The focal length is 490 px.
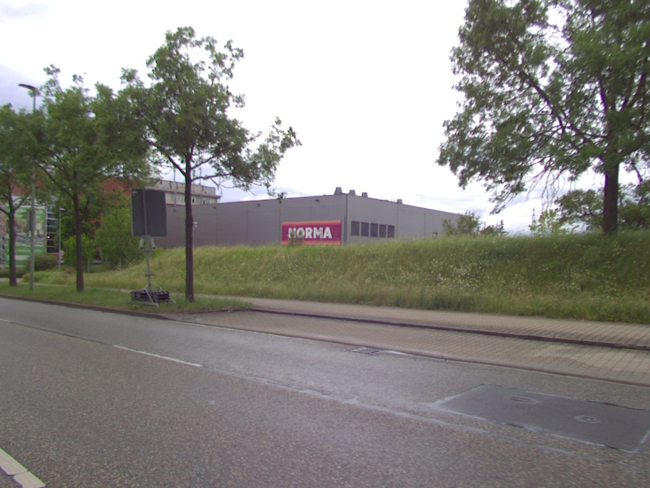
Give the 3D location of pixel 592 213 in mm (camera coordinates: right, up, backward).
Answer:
(26539, 2900, -47752)

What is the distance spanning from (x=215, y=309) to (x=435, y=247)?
979cm

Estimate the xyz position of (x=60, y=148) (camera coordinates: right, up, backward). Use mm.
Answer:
(-11004, 3856, -20549)

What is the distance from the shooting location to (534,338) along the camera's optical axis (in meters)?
9.62

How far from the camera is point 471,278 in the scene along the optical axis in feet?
55.9

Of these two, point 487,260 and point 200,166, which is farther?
point 487,260

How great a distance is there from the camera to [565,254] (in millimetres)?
16386

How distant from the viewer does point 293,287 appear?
2176 centimetres

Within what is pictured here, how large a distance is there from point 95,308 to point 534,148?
643 inches

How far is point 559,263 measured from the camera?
15.9 metres

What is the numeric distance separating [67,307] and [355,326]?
1291 cm

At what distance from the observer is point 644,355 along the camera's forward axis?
8195mm

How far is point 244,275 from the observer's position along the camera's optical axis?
25749 millimetres

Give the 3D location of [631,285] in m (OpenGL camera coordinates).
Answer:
(8.72, -1.14, -13.67)

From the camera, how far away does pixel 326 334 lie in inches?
451

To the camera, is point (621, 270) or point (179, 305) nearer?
point (621, 270)

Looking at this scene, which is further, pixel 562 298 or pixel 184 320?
pixel 184 320

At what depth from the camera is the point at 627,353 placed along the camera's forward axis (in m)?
8.35

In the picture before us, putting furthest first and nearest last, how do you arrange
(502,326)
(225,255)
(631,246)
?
(225,255) > (631,246) > (502,326)

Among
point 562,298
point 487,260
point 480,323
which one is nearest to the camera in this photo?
point 480,323

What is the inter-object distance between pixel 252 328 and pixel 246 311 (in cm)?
303

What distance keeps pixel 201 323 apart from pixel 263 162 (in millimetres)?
4820

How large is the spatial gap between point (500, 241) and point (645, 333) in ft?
31.2
